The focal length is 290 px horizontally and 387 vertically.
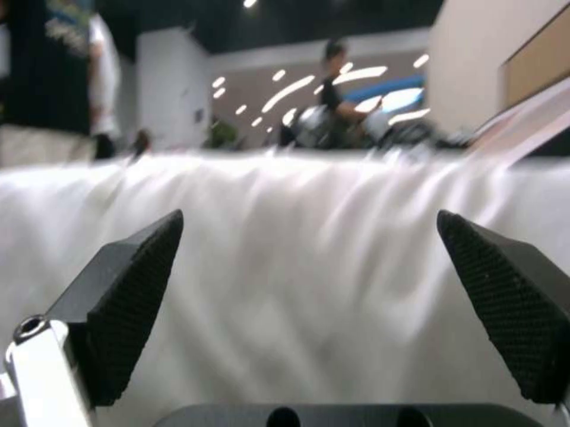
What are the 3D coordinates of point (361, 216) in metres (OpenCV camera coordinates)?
(0.061, 0.002, 0.233)

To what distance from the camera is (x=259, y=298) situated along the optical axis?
236 millimetres

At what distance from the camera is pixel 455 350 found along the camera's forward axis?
192 millimetres

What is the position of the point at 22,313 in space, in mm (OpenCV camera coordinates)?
(-253, 72, 275)

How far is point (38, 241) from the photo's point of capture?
0.940 ft

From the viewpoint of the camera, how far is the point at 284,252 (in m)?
0.24

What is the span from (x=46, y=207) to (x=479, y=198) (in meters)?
0.41

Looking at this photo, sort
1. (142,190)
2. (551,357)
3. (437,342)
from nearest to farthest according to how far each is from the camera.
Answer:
(551,357), (437,342), (142,190)

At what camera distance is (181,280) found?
25.2cm

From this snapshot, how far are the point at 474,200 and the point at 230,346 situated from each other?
0.21m

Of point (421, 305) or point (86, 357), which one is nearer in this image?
point (86, 357)

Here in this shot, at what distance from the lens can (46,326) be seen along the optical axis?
70 mm

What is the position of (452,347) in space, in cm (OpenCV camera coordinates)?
(11.2, 6.8, 19.2)

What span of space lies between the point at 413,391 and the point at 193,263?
186 millimetres

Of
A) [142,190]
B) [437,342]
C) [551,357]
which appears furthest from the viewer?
[142,190]

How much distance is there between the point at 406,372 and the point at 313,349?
0.07m

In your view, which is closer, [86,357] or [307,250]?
[86,357]

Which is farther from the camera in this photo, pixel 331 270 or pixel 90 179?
pixel 90 179

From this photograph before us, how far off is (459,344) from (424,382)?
3.0cm

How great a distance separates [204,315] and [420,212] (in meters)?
0.19

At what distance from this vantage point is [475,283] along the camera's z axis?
100 millimetres

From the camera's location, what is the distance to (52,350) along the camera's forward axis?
65 mm

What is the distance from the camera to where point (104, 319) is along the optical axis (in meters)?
0.07
